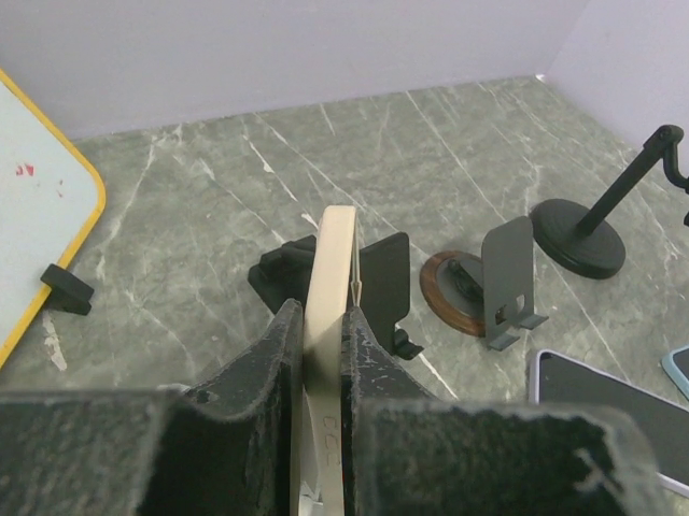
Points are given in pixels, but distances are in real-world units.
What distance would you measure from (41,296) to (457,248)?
0.35m

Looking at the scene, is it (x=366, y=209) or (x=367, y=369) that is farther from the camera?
(x=366, y=209)

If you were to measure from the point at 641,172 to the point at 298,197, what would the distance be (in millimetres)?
333

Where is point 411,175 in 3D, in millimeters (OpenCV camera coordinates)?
(76, -93, 525)

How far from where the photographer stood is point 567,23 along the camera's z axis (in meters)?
0.79

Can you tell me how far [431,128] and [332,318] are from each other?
0.52 meters

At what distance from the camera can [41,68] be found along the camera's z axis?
1.220 ft

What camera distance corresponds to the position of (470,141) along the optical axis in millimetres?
613

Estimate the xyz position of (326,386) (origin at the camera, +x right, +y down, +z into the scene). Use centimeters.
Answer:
(-0.5, 3.5, 12.7)

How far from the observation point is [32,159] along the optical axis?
0.989 feet

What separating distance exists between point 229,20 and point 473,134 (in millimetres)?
344

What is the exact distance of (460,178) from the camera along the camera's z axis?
547 mm

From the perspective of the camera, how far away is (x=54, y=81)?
15.12 inches

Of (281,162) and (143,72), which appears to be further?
(281,162)

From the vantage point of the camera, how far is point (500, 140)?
2.092 ft

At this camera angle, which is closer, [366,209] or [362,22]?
[366,209]

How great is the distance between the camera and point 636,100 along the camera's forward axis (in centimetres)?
77.0

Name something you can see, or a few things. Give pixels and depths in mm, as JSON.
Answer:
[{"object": "cream-cased phone", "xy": [334, 259], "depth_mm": 147}]
